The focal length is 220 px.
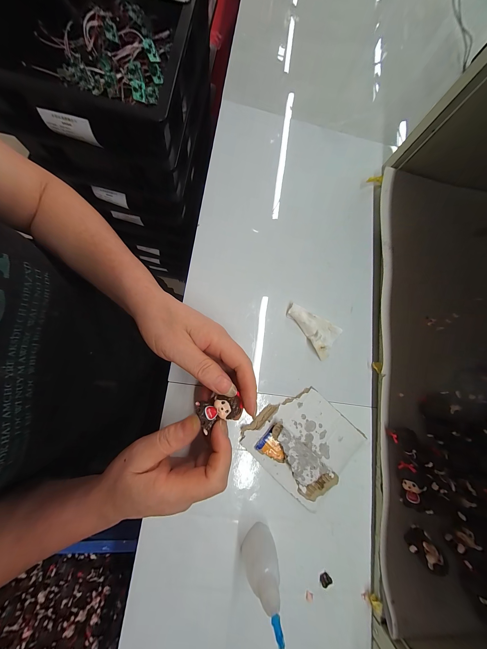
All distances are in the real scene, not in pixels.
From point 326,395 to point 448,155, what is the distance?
14.14 inches

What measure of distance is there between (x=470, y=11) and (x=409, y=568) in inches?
36.93

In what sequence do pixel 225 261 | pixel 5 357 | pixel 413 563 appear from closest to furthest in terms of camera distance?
1. pixel 5 357
2. pixel 413 563
3. pixel 225 261

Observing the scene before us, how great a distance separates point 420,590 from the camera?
8.89 inches

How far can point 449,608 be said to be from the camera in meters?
0.224

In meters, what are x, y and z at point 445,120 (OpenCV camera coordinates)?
(0.231, -0.233, 0.252)

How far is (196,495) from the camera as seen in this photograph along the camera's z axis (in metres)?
0.163

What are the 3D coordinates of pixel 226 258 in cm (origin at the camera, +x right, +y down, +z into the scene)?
(-4.4, -17.2, 58.1)

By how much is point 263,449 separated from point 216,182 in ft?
1.560

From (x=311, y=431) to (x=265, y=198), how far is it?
415mm

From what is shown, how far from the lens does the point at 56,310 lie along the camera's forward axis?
0.694ft

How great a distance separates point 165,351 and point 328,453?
221mm

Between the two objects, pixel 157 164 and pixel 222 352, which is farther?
pixel 157 164

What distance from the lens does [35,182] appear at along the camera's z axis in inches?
9.15

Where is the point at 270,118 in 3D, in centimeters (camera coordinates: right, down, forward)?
(4.0, -29.9, 32.1)

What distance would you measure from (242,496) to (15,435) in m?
0.218

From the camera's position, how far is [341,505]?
252 mm

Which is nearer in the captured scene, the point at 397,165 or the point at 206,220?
the point at 397,165

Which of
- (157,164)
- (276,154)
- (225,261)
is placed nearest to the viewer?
(276,154)

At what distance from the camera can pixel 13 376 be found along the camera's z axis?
0.184 metres

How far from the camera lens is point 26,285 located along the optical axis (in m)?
0.182

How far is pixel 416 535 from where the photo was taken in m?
0.233

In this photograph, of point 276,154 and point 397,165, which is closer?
point 397,165
